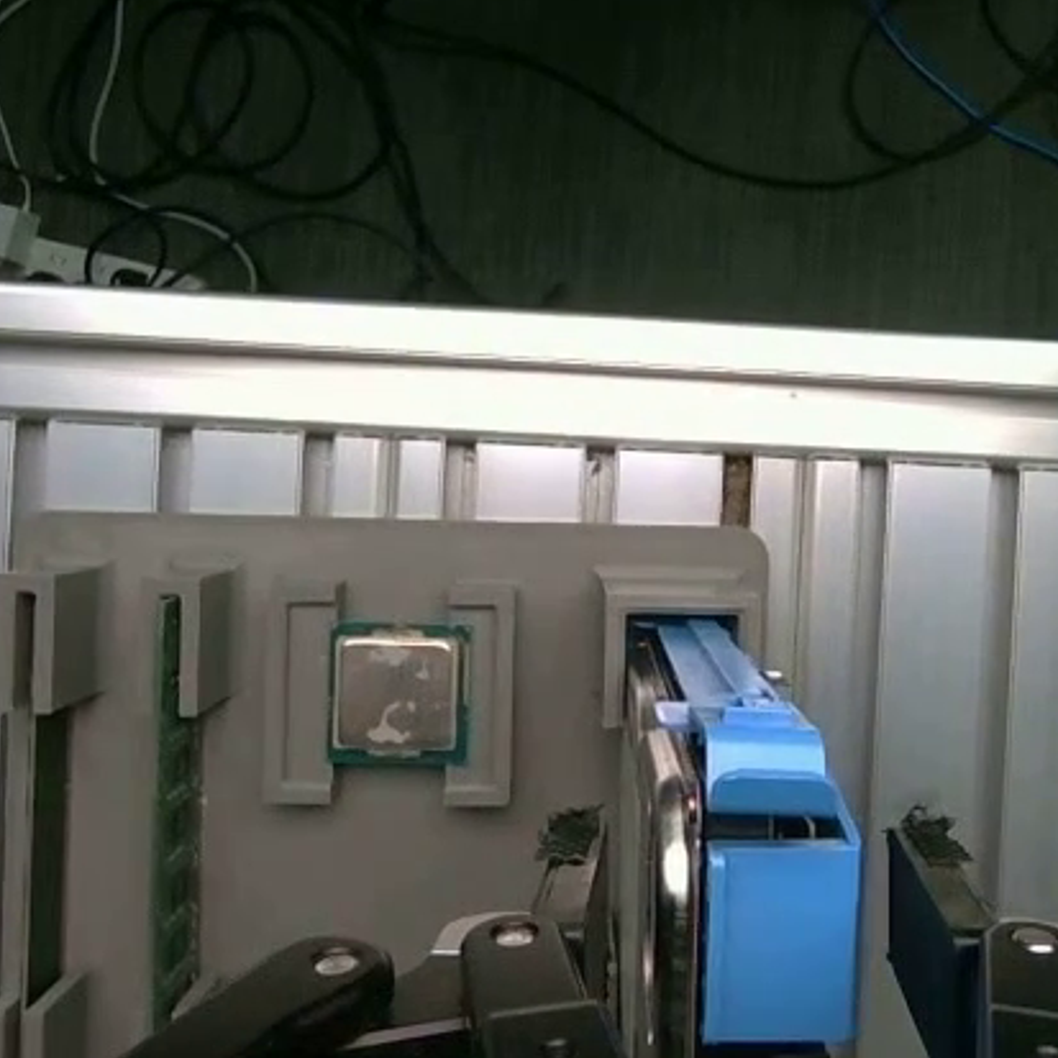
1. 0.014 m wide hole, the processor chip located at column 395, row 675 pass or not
No.
